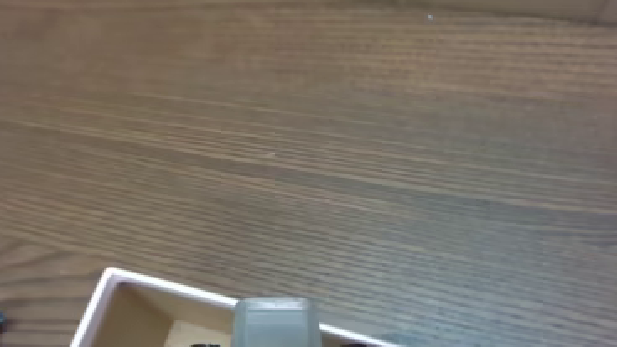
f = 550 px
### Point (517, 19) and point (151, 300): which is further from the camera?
point (517, 19)

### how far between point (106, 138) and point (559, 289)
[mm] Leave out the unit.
322

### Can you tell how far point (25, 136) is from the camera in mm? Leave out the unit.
408

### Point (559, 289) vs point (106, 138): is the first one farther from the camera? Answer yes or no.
No.

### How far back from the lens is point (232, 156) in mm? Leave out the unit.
386

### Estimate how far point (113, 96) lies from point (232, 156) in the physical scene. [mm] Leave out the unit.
116

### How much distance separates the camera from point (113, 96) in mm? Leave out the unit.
420

